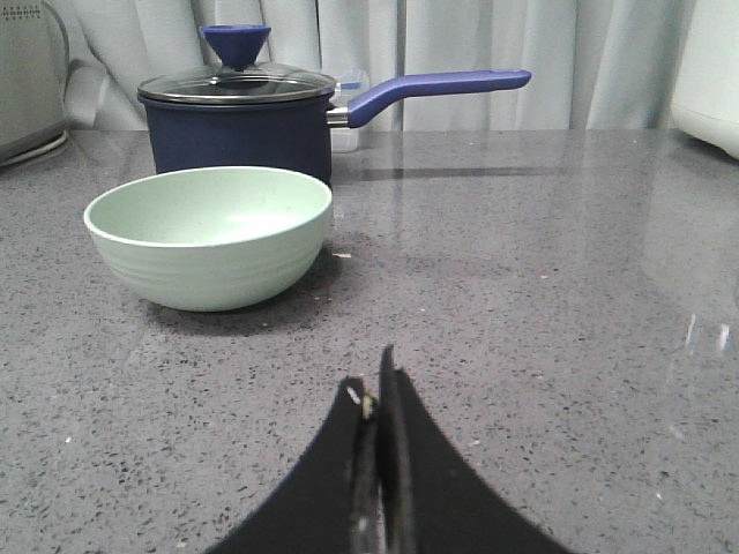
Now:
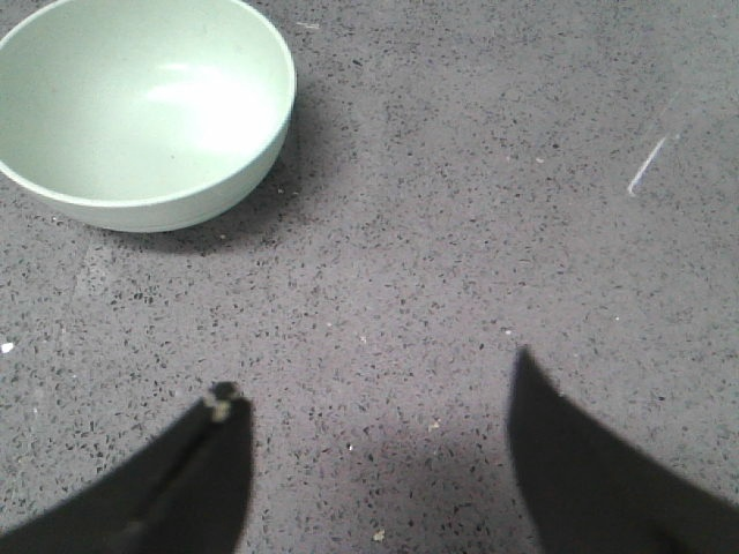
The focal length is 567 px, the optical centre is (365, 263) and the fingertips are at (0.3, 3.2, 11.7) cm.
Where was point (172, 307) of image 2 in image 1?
[214, 367]
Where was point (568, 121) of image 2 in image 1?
[563, 257]
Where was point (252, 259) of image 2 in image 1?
[290, 337]
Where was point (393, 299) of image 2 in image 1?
[422, 358]
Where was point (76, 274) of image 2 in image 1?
[131, 350]
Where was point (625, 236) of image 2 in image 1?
[636, 316]
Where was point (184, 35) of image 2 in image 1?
[247, 205]
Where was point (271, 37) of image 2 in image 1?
[315, 187]
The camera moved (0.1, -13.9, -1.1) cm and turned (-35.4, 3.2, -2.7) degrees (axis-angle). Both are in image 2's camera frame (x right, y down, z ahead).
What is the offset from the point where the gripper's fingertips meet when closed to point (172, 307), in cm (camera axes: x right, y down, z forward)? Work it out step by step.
Match in image 1: (214, 367)
Lens distortion: small
Corrected for the turn = (214, 367) rotated by (35.4, -3.2, 2.7) degrees = (167, -12)
Disparity in y = -12 - 307 = -319 px
Pixels from centre = -12 - 263 = -275 px
Depth = (focal length * move down - pixels from centre * move ahead) / disparity = (567 * (-13.9) - (-275) * (-1.1)) / (-319) = (-7881.3 - 302.5) / (-319) = -8183.8 / (-319) = 25.7 cm
Right of the camera = (x - centre x) * depth / focal length = (172 - 365) * 25.7 / 567 = -8.7 cm
Down from the camera = (y - centre y) * depth / focal length = (307 - 263) * 25.7 / 567 = 2.0 cm
Offset = (right, down, depth) - fingertips = (-8.7, 2.0, 25.7) - (0.3, 3.2, 11.7) = (-9.0, -1.2, 14.0) cm
Between the fingers? no
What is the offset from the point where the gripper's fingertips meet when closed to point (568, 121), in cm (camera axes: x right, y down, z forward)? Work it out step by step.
Match in image 1: (563, 257)
Lens distortion: small
Corrected for the turn = (563, 257) rotated by (35.4, -3.2, 2.7) degrees = (577, -132)
Disparity in y = -132 - 121 = -253 px
Pixels from centre = -132 - 263 = -395 px
Depth = (focal length * move down - pixels from centre * move ahead) / disparity = (567 * (-13.9) - (-395) * (-1.1)) / (-253) = (-7881.3 - 434.5) / (-253) = -8315.8 / (-253) = 32.9 cm
Right of the camera = (x - centre x) * depth / focal length = (568 - 365) * 32.9 / 567 = 11.8 cm
Down from the camera = (y - centre y) * depth / focal length = (121 - 263) * 32.9 / 567 = -8.2 cm
Offset = (right, down, depth) - fingertips = (11.8, -8.2, 32.9) - (0.3, 3.2, 11.7) = (11.5, -11.4, 21.2) cm
Between the fingers? no
